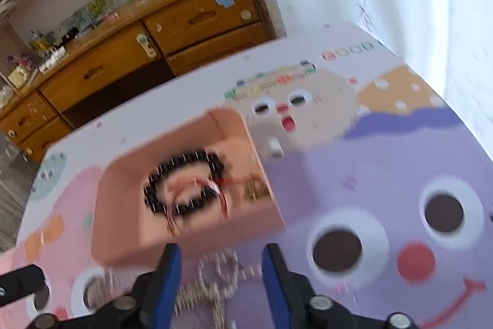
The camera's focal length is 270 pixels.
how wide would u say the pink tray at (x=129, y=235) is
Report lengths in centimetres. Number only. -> 18.3
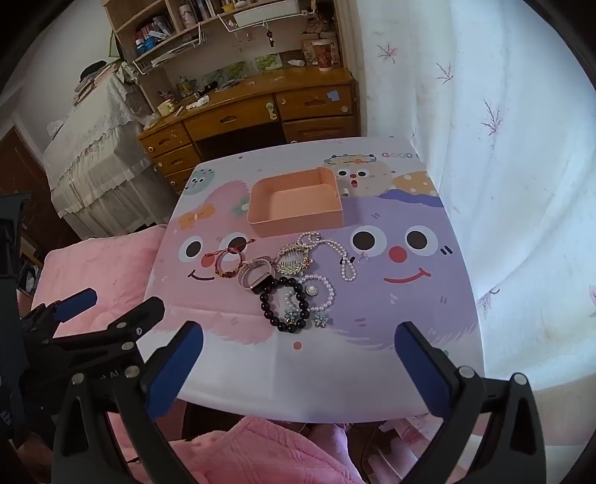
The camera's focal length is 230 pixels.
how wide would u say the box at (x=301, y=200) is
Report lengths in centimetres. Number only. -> 18.9
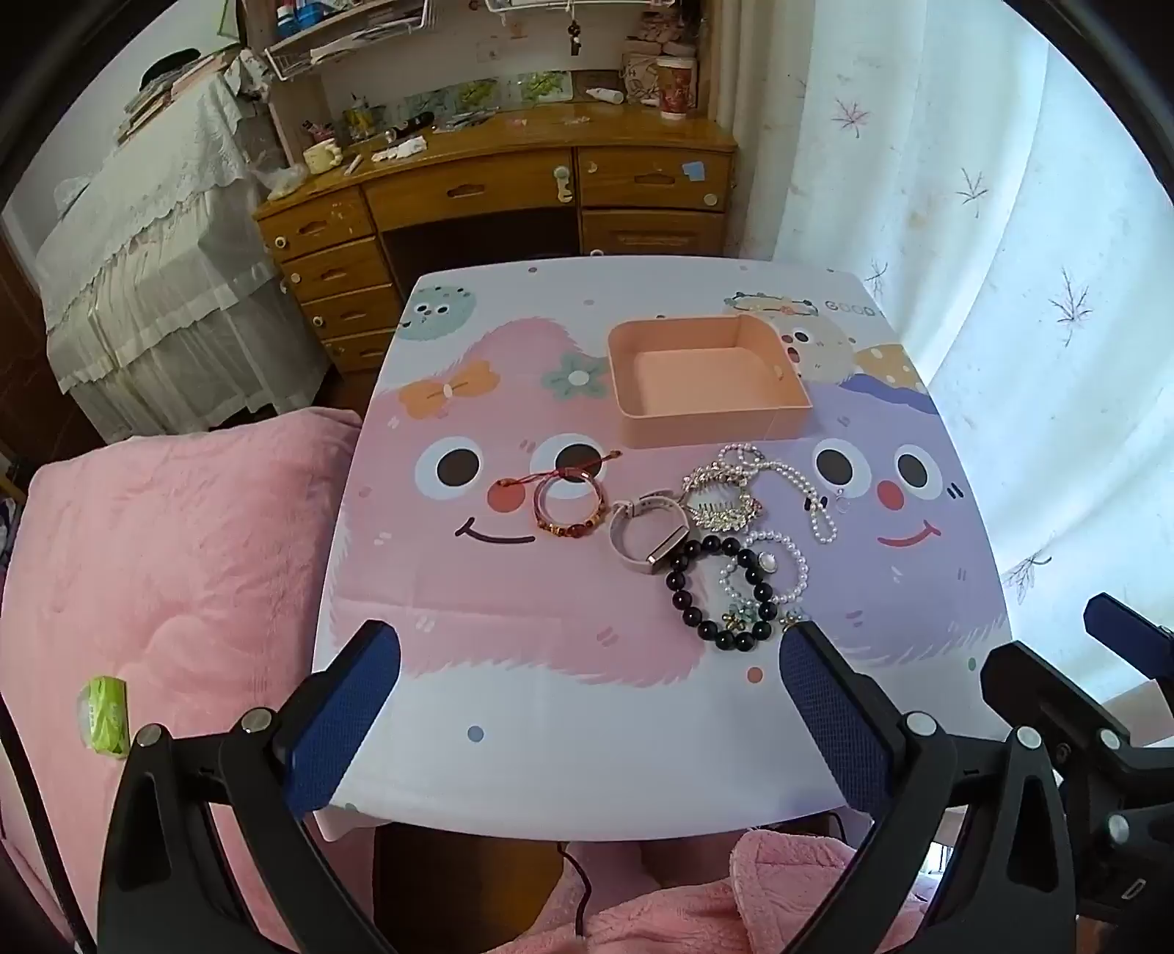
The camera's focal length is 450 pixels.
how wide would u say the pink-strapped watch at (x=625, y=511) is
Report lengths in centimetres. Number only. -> 6.8
